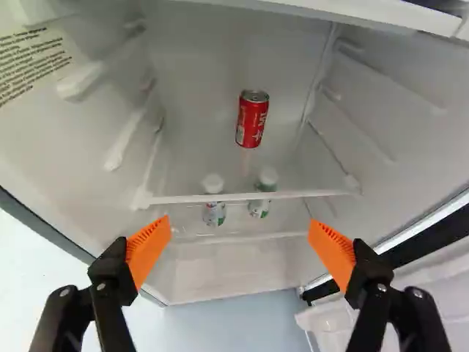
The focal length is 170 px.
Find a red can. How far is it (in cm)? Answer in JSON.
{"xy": [251, 119], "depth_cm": 33.6}
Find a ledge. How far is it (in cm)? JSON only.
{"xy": [352, 11], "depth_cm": 13.6}
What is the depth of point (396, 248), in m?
0.276
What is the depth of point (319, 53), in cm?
39.1
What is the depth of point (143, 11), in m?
0.296
